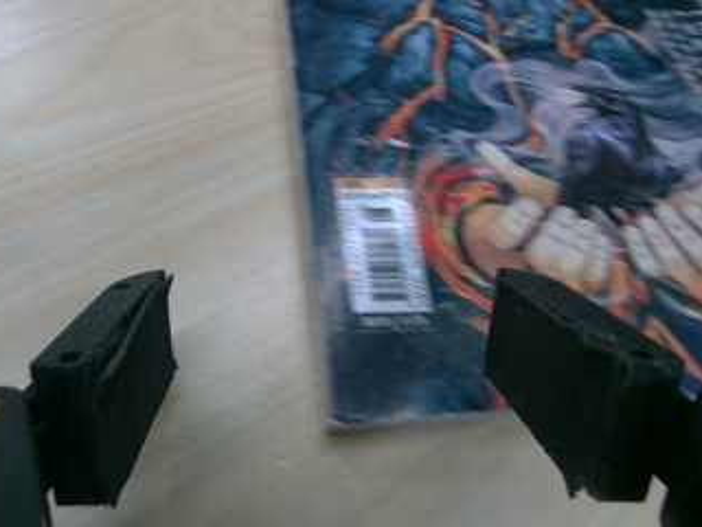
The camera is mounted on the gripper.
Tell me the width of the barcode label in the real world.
0.022m

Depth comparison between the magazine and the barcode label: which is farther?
the magazine

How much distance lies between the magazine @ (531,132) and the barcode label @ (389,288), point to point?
0.074m

